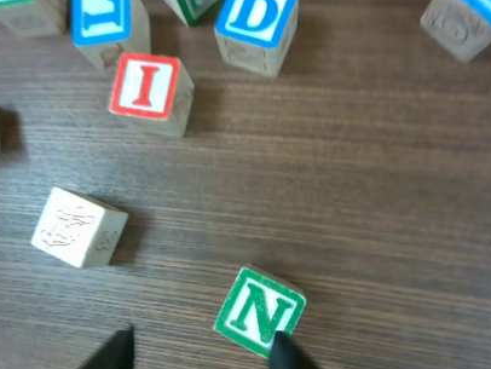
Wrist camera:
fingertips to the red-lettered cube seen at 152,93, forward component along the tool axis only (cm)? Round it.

11 cm ahead.

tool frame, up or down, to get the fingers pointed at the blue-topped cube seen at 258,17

In gripper coordinates, the vertical direction toward the blue-topped cube seen at 258,17 is up.

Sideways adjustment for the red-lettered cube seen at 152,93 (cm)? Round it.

2 cm left to line up with the red-lettered cube seen at 152,93.

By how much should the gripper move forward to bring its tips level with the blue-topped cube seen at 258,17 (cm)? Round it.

12 cm.

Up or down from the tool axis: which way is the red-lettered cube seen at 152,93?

In the gripper's own frame, the vertical direction toward the red-lettered cube seen at 152,93 is up.

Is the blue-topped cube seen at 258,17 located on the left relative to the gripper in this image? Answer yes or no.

no

